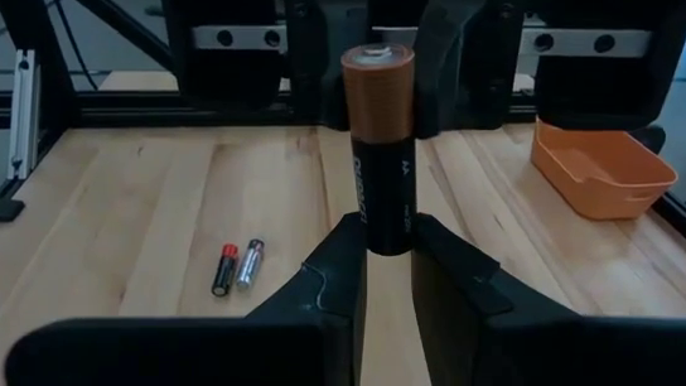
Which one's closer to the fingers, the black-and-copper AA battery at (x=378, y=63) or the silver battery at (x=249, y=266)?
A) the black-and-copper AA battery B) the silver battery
A
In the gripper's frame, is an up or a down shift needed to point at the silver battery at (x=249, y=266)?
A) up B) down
B
